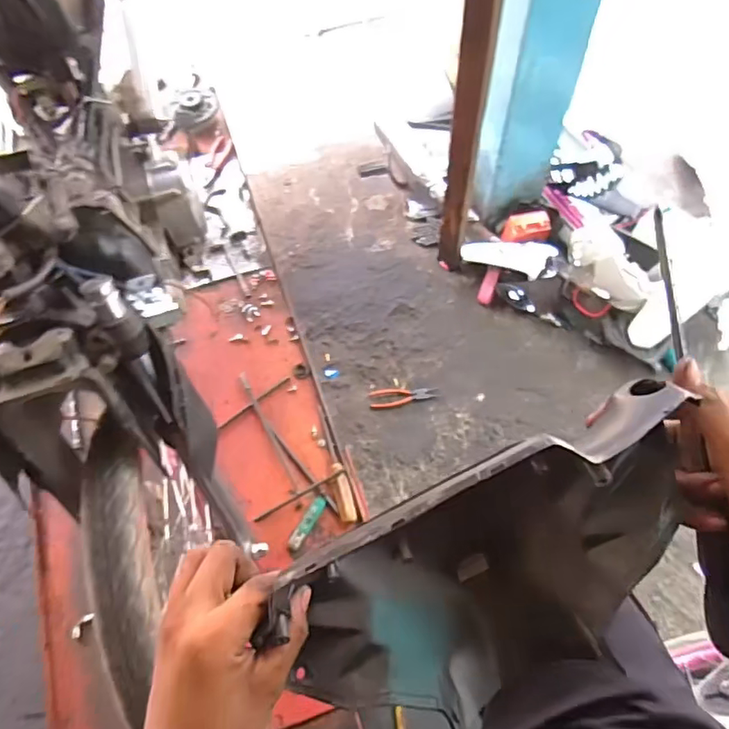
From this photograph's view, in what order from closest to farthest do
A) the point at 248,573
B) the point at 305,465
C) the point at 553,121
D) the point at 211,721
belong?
1. the point at 211,721
2. the point at 248,573
3. the point at 305,465
4. the point at 553,121

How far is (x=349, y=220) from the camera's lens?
1911mm

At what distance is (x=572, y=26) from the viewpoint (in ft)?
4.14

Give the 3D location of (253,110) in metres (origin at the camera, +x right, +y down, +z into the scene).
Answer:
(-0.466, -1.063, 2.292)

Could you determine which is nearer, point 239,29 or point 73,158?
point 73,158

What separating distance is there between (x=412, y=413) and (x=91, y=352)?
1142 mm

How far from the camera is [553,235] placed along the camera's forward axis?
5.869 feet

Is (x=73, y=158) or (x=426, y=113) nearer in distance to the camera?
(x=73, y=158)

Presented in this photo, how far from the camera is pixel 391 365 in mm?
1659

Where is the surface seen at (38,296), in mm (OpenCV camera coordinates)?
(-301, -63, 506)

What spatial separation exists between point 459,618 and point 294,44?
97.38 inches

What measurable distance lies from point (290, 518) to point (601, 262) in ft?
3.84

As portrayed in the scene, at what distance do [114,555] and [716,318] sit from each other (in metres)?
1.69

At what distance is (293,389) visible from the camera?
115.2cm

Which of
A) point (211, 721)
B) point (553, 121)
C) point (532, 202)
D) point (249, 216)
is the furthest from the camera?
point (532, 202)

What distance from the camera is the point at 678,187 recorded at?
1926 mm

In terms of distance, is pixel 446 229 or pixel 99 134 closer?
pixel 99 134

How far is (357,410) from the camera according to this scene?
5.120ft

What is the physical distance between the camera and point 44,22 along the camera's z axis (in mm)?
756

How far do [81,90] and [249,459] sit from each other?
27.68 inches

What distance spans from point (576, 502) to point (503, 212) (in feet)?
4.91

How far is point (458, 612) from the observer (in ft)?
1.32

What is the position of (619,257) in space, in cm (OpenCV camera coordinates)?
(75.3, -31.4, 161.5)
